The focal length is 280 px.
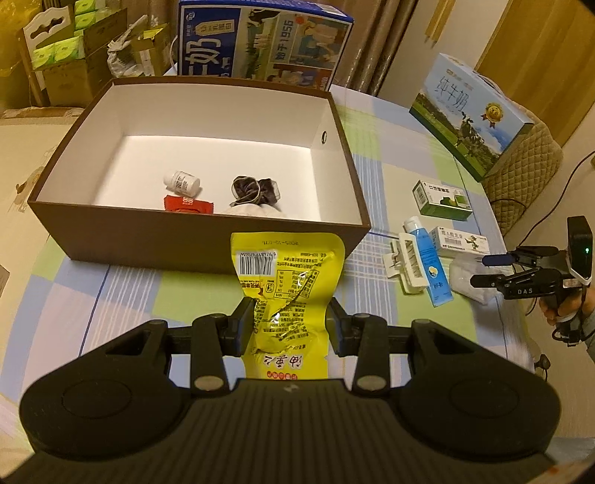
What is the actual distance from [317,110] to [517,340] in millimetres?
530

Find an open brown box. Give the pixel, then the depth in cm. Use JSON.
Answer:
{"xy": [197, 238], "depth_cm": 24.5}

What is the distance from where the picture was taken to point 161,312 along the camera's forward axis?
0.899 feet

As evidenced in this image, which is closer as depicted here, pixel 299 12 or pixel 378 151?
pixel 299 12

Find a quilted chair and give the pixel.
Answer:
(528, 164)

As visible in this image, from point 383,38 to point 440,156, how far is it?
997 millimetres

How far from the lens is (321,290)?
0.134 m

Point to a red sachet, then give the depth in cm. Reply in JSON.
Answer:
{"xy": [188, 204], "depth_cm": 33.1}

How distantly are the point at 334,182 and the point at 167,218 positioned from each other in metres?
0.214

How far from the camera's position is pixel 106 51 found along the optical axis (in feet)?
2.596

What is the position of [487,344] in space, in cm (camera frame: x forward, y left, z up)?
(32.9, -30.8, -17.1)

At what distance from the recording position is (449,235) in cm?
40.1

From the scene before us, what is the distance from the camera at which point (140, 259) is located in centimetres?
27.7

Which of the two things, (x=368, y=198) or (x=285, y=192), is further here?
(x=368, y=198)

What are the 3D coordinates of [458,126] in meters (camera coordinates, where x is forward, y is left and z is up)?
(0.555, -0.411, 0.268)

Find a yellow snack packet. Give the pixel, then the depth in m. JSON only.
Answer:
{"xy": [286, 276], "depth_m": 0.134}

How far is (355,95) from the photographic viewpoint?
648mm

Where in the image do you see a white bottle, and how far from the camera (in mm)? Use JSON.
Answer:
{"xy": [182, 181], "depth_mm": 346}

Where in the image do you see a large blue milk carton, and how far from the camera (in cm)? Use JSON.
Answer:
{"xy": [260, 41], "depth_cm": 36.4}

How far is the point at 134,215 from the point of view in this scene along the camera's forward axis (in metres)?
0.209

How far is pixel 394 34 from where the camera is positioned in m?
1.100

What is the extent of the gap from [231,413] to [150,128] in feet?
1.547

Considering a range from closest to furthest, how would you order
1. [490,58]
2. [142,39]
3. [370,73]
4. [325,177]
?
[325,177] < [490,58] < [142,39] < [370,73]
